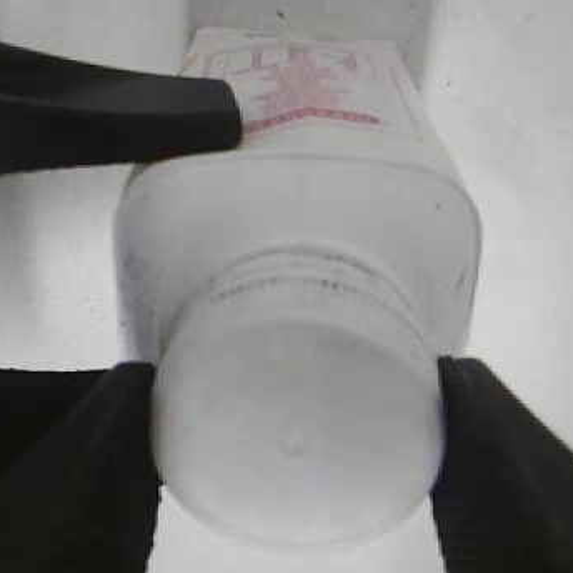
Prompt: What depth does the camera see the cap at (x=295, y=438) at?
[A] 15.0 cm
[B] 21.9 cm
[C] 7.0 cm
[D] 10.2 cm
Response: D

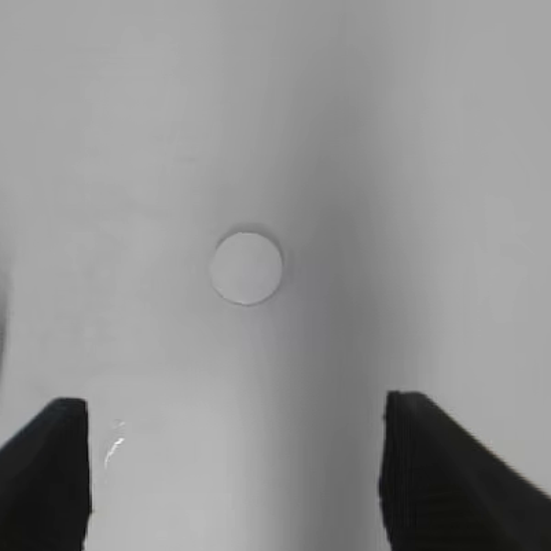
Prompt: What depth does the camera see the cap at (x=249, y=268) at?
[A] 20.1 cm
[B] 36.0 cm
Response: B

